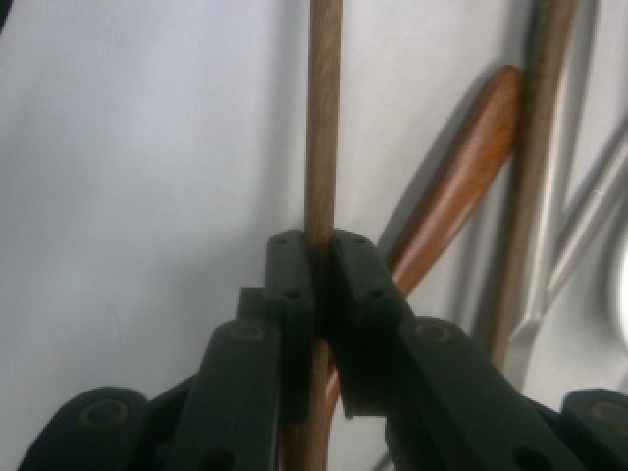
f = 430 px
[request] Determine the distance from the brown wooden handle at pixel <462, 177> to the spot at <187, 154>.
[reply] approx. 7.3 cm
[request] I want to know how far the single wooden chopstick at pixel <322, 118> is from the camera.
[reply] approx. 9.7 cm
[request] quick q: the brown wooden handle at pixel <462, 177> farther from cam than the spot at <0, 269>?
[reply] yep
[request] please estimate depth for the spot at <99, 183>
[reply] approx. 9.8 cm
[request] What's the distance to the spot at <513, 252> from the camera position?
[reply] approx. 13.3 cm
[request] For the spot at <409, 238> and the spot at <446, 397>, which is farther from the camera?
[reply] the spot at <409, 238>
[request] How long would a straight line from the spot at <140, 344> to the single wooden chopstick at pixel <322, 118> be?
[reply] approx. 7.5 cm
